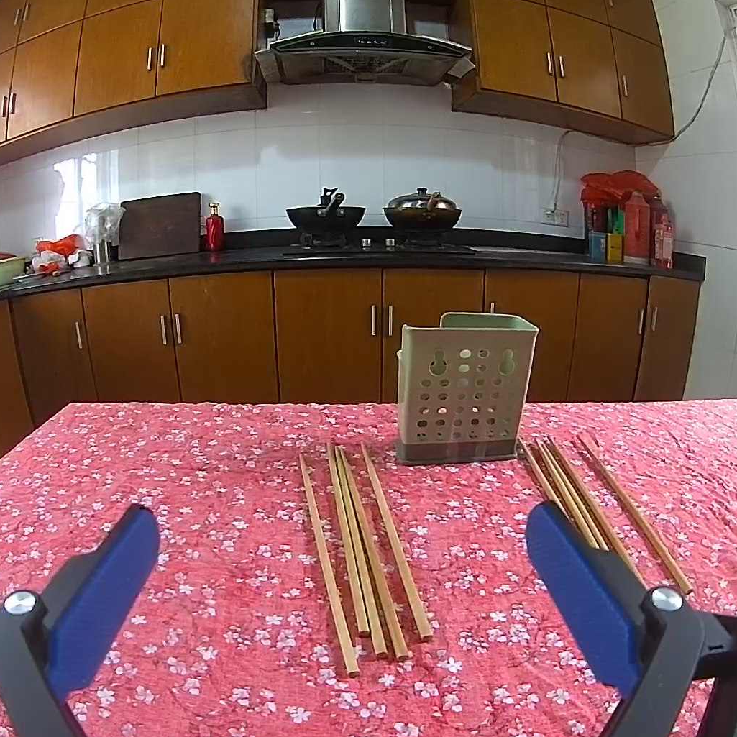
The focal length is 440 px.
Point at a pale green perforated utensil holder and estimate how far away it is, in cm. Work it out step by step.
Location: (461, 396)
Opposite edges: (464, 462), (469, 312)
Size in the image = sqrt((469 - 464)^2 + (462 - 312)^2) = 150 px
Actual size ≈ 14.9 cm
Distance = focal length * actual size / size in the image = 440 * 14.9 / 150 = 43.7 cm
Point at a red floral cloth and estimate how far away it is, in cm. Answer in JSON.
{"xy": [218, 707], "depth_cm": 17.6}
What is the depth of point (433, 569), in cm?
28.2
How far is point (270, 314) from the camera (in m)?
1.445
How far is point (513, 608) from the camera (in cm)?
24.1
